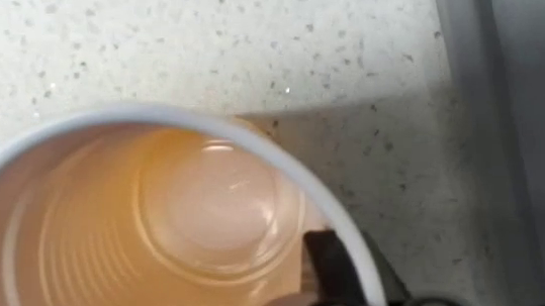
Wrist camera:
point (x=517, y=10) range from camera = 25.7 centimeters
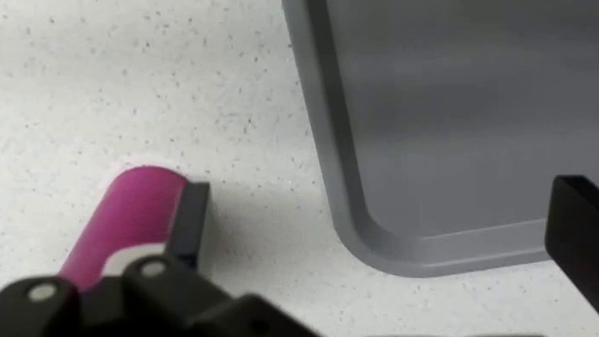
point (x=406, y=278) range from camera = 43.1 centimeters
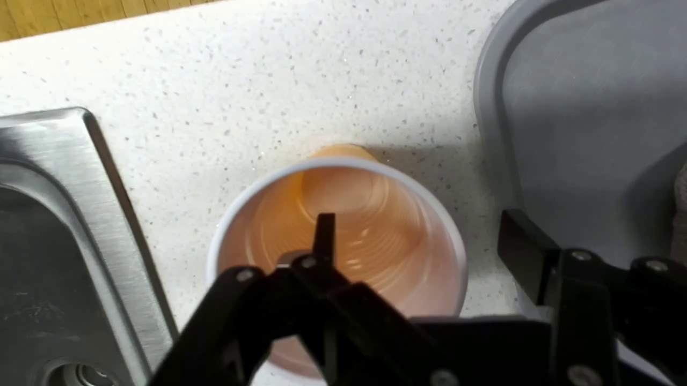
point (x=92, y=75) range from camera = 23.4 centimeters
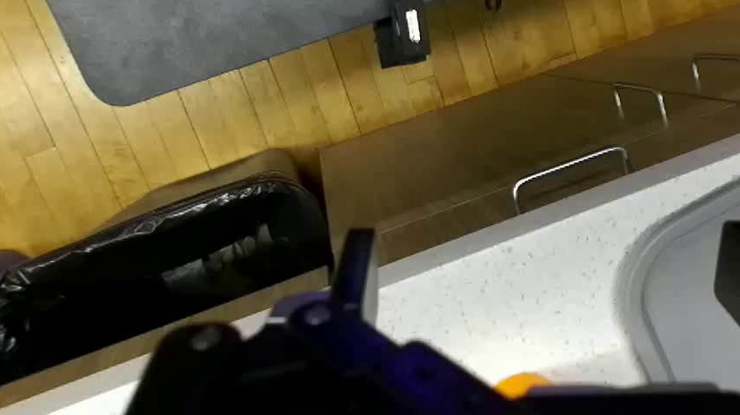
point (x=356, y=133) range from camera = 125.4 centimeters
